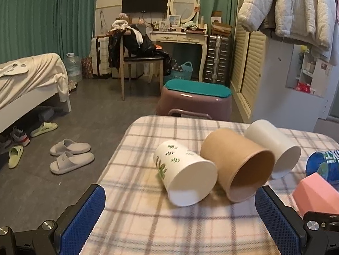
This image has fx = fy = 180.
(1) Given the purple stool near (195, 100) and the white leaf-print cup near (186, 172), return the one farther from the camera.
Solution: purple stool
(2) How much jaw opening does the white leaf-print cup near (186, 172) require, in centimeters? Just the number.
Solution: 6.5
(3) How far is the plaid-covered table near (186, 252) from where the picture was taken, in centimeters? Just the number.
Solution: 17.7
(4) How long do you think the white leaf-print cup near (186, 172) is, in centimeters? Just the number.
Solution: 9.1
